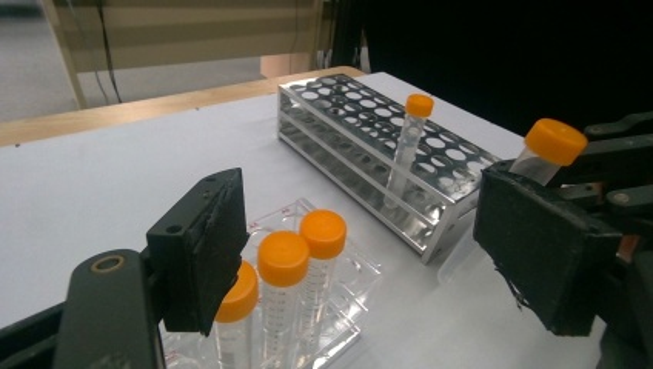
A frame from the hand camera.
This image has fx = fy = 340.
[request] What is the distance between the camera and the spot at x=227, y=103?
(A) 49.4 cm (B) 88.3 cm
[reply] (A) 49.4 cm
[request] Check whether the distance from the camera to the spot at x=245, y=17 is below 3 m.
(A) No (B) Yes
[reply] (B) Yes
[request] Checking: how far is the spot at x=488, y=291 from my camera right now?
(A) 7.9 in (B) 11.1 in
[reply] (B) 11.1 in
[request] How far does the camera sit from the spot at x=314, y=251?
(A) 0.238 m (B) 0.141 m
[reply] (B) 0.141 m
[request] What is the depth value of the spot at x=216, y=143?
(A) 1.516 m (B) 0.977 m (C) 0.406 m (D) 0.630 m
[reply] (C) 0.406 m
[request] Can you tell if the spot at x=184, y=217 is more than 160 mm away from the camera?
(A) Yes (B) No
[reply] (B) No
